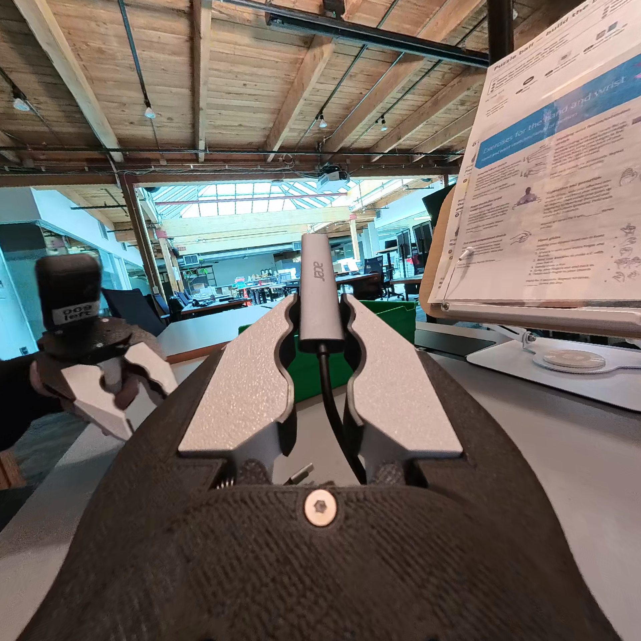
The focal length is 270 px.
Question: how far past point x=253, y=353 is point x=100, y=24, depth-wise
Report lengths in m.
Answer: 2.38 meters

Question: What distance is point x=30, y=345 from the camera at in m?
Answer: 4.14 meters

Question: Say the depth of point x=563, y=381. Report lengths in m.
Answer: 0.33 meters

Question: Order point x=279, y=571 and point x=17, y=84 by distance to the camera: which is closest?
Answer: point x=279, y=571

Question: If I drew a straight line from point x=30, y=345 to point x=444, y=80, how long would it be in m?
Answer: 7.58 meters

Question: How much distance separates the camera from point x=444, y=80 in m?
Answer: 4.17 meters

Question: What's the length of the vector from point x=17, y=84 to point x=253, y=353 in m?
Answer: 5.01 meters

